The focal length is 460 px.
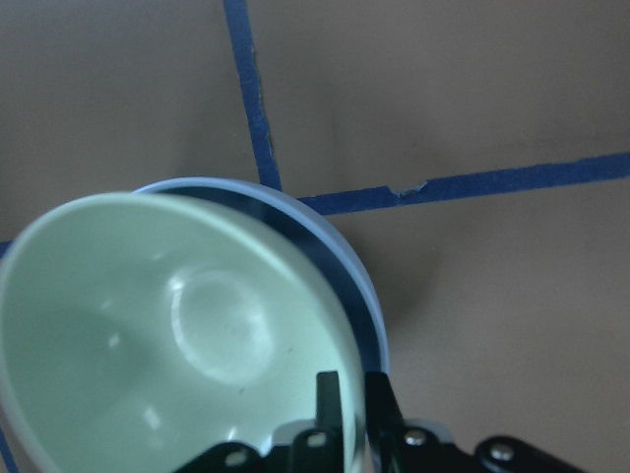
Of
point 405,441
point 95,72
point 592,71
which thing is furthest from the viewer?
point 95,72

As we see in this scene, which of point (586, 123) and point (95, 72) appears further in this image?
point (95, 72)

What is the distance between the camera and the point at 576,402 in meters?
0.208

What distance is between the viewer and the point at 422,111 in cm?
18.9

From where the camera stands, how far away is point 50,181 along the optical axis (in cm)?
24.5

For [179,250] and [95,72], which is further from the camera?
[95,72]

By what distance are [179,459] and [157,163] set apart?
0.137 meters

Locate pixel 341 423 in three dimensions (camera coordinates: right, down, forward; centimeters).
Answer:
(0.7, 5.1, 12.4)

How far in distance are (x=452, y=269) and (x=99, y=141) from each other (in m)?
0.183

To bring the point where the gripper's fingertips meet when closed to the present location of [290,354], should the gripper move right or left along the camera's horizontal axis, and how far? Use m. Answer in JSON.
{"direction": "left", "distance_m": 0.023}

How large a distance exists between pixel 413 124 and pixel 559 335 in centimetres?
11.2

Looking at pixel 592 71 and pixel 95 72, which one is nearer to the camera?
pixel 592 71

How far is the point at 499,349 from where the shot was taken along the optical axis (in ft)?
0.688

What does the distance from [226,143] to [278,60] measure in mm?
44

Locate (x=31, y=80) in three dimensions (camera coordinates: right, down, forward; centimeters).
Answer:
(-14.5, -7.9, 23.1)

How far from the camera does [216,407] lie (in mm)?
213

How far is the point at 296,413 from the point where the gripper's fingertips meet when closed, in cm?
5.0

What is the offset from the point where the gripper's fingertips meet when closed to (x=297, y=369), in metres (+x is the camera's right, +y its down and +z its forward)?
(-0.020, 0.001, 0.043)

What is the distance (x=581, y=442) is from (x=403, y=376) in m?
0.086

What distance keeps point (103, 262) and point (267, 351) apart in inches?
3.17

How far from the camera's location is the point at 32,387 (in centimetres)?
16.4

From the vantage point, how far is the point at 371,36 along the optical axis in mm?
186

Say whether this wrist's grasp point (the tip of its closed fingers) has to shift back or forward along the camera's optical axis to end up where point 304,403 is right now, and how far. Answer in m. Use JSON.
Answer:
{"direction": "forward", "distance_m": 0.040}

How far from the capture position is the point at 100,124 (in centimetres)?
22.8

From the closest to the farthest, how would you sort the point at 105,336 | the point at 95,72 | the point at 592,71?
the point at 592,71, the point at 105,336, the point at 95,72

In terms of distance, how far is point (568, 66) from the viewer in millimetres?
171

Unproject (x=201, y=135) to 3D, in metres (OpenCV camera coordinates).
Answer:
(-0.055, -0.048, 0.216)
